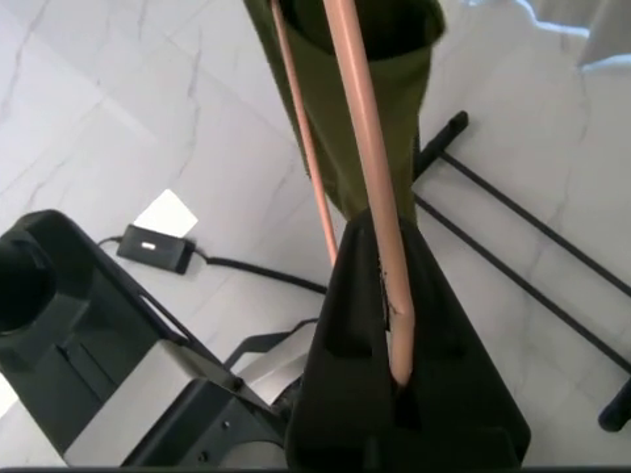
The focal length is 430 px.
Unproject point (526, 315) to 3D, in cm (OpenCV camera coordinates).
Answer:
(50.7, 19.1, 98.8)

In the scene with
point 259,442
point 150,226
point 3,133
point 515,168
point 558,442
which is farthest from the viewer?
point 3,133

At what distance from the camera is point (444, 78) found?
1.222 m

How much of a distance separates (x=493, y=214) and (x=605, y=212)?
27.0 cm

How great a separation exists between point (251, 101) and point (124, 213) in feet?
1.711

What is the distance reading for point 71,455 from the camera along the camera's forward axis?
15.29 inches

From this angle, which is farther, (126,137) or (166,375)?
(126,137)

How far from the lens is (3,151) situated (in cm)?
151.9

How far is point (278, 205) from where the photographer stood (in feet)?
4.010

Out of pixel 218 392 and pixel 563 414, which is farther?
pixel 563 414

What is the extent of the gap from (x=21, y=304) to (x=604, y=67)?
137.6 centimetres

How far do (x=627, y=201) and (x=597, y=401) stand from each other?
0.491 meters

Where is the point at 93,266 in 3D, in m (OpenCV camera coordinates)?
(-0.222, 0.030, 0.440)

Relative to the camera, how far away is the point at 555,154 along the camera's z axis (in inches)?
42.58

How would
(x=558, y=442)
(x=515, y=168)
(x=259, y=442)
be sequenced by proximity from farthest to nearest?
1. (x=515, y=168)
2. (x=558, y=442)
3. (x=259, y=442)

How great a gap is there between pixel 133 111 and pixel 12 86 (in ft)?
1.770

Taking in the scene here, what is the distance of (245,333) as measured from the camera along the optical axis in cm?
114.5

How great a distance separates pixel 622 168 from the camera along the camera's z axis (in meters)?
1.028

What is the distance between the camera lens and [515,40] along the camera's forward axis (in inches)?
47.06

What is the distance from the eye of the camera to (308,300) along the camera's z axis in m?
1.126

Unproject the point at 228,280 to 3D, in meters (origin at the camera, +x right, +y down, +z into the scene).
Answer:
(-0.240, 0.122, 1.196)

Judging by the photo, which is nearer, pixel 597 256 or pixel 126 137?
pixel 597 256

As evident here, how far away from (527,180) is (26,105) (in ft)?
5.484
